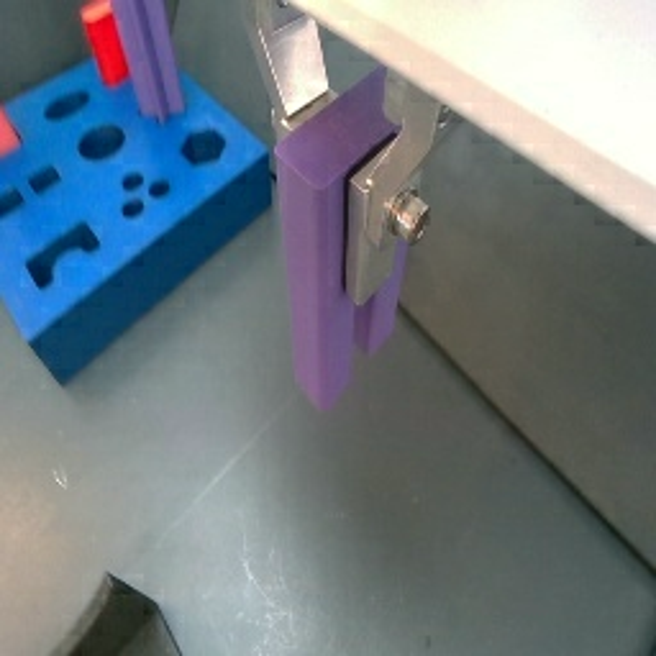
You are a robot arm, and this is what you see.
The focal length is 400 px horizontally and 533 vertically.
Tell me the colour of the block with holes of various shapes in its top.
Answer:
The block with the shaped holes is blue.
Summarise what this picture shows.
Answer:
A metal gripper holds a purple piece above a grey surface, with a blue block full of shaped holes and some red and purple pieces nearby.
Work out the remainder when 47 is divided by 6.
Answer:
The remainder is 5.
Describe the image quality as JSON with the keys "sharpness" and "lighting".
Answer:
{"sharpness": "somewhat soft and low-resolution", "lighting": "adequate, with a brighter patch at the lower left"}
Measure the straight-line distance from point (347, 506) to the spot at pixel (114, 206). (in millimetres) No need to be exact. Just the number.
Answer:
267
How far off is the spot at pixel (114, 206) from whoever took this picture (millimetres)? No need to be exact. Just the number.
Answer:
339
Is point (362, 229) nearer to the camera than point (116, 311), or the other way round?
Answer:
point (362, 229)
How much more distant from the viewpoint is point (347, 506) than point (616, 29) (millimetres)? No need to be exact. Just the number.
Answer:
220
